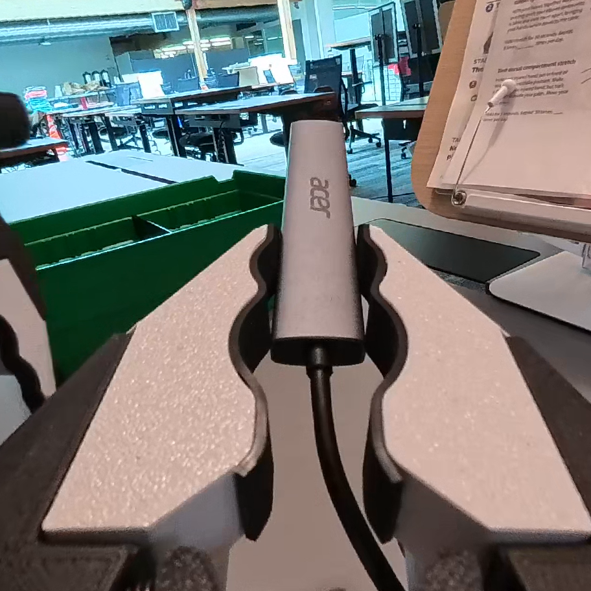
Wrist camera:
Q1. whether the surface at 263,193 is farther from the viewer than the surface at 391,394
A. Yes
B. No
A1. A

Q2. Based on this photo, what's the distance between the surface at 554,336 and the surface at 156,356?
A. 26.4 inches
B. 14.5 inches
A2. B

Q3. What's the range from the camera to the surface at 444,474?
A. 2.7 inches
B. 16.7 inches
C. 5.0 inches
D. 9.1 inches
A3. A

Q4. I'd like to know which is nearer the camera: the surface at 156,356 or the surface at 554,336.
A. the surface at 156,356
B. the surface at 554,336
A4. A

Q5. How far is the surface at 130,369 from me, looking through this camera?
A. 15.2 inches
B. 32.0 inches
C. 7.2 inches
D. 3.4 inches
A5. D

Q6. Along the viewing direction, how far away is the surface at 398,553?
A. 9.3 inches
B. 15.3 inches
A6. A

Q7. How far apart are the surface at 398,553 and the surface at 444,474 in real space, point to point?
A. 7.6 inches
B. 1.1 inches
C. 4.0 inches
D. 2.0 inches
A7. A

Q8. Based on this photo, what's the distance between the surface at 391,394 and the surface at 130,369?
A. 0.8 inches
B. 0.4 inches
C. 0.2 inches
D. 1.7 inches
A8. D

